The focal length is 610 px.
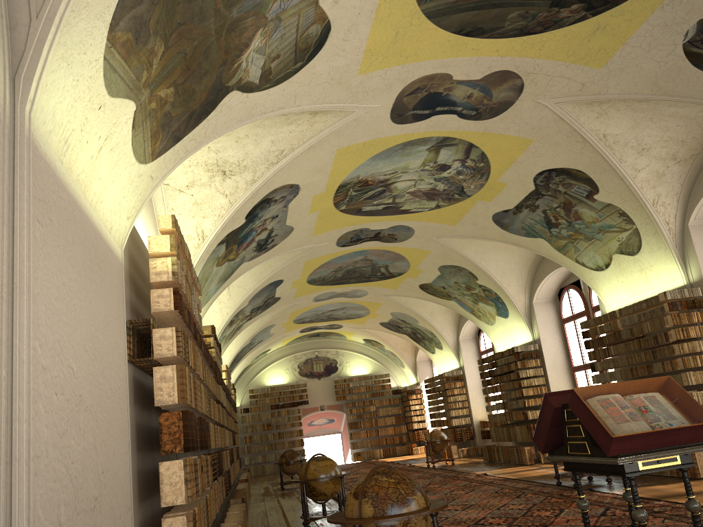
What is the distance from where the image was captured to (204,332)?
15.2 meters

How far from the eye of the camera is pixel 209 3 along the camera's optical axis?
600 cm

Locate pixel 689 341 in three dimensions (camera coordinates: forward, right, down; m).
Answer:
(13.61, 7.56, 1.47)

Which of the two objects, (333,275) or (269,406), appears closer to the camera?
(333,275)

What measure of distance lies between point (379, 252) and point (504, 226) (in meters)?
4.92

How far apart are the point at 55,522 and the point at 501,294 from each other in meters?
18.6

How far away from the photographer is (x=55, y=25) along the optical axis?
4.17 m

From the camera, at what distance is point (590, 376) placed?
19432 mm

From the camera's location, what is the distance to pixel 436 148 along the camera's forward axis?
13.3 m

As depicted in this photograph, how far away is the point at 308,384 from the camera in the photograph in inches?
1446

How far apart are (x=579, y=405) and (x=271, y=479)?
81.4 ft

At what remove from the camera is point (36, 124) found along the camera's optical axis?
14.1ft

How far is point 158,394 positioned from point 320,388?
30.1 metres

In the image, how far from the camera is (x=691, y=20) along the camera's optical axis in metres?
8.99

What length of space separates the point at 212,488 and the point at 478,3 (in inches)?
350

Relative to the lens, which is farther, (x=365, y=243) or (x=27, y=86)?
(x=365, y=243)

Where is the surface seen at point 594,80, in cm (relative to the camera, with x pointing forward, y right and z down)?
(1066, 425, -342)

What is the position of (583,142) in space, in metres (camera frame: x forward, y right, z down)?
(12.46, 4.76, -2.73)

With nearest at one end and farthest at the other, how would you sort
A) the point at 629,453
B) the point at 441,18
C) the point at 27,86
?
the point at 27,86 → the point at 629,453 → the point at 441,18

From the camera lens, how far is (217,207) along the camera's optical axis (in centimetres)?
1141

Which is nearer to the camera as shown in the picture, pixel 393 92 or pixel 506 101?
pixel 393 92

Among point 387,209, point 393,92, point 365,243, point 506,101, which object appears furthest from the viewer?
point 365,243

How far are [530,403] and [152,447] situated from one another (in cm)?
1445
